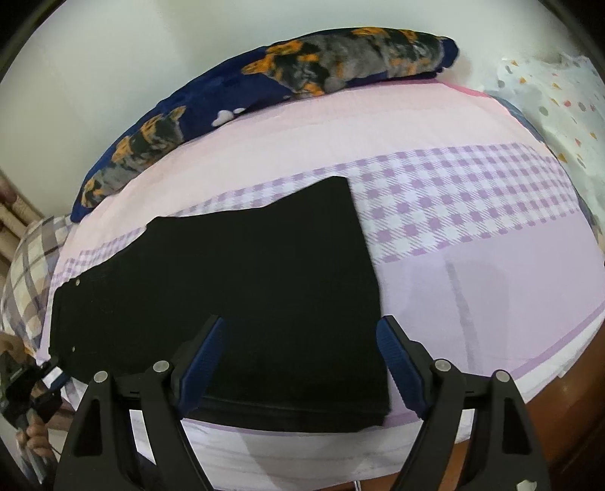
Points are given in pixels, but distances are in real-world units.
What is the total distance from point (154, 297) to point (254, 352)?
14.1cm

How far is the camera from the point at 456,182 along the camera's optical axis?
20.6 cm

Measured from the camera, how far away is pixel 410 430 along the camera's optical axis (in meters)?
0.116

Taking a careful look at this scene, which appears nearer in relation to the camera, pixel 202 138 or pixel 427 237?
pixel 427 237

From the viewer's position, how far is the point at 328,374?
14.7 centimetres

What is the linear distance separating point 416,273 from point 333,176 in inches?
5.36

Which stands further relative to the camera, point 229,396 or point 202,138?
point 202,138

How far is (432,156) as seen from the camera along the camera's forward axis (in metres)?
0.232

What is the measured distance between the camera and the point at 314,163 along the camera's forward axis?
27.1cm

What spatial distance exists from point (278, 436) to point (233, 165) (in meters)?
0.338

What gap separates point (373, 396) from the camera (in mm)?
132

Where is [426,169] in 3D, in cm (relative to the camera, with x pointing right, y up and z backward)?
(14.3, 10.0, -22.5)

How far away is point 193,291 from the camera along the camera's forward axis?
8.27 inches

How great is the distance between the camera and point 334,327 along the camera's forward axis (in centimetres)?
16.4

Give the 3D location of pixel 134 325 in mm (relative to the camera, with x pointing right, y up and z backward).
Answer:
(-192, -79, -209)

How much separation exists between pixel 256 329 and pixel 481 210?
242 millimetres

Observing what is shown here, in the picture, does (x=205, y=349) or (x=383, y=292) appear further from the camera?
(x=383, y=292)

